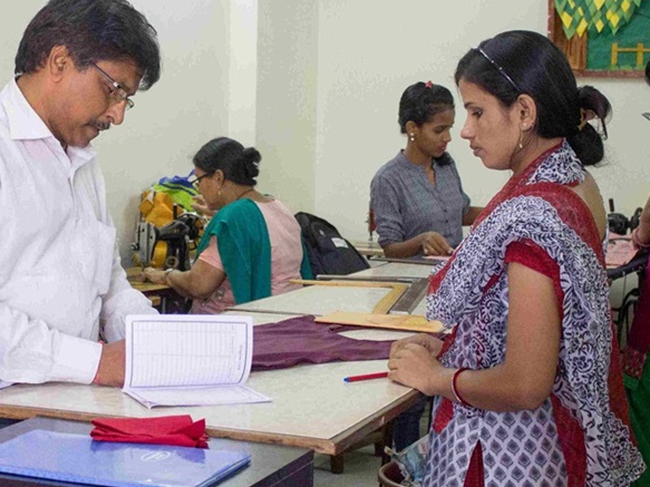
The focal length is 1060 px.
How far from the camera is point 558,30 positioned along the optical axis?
6.17m

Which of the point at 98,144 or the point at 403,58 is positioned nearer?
the point at 98,144

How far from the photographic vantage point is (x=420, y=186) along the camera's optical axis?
4446 millimetres

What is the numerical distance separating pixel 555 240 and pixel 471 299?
0.20 metres

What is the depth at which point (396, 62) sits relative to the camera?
6.52 metres

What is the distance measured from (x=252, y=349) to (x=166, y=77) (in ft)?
11.3

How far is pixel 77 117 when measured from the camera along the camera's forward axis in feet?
6.53

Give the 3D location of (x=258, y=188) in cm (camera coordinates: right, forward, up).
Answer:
(-38, 596, 31)

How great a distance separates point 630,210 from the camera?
6154 millimetres

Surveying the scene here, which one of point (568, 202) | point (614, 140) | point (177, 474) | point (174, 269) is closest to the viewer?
point (177, 474)

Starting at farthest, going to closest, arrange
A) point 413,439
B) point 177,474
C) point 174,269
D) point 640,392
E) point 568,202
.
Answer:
1. point 174,269
2. point 413,439
3. point 640,392
4. point 568,202
5. point 177,474

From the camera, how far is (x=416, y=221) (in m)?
4.45

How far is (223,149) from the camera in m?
4.00

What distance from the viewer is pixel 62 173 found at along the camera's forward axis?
2.00 m

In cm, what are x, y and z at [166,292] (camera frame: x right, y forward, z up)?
(-67, 447, -21)

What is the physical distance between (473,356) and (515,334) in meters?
0.19

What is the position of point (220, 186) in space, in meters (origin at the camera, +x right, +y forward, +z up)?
(-0.40, 4.04, 0.22)

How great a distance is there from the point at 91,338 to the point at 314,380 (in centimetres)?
45

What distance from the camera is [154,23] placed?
5297 millimetres

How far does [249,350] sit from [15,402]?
1.48 feet

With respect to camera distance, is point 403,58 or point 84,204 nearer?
point 84,204

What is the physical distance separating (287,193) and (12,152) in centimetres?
443

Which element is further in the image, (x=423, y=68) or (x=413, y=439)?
(x=423, y=68)
